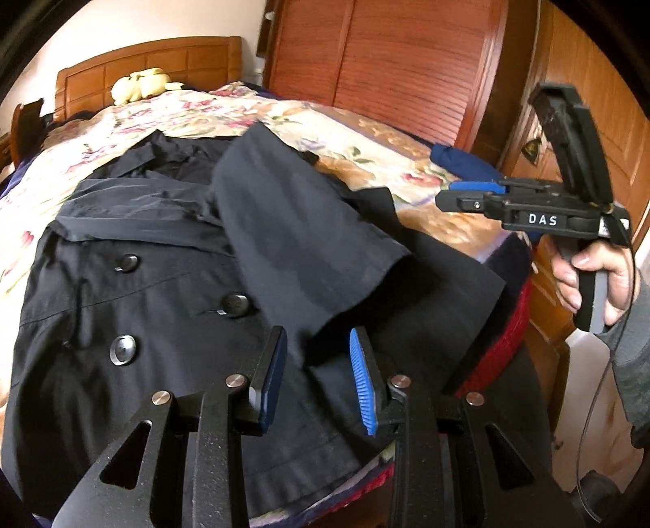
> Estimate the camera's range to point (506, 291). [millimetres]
226 millimetres
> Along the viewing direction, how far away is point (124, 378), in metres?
0.12 metres
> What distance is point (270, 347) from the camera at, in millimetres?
95 millimetres
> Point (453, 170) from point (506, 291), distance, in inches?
16 inches
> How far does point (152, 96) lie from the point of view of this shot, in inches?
37 inches
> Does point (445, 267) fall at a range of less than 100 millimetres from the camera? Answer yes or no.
No
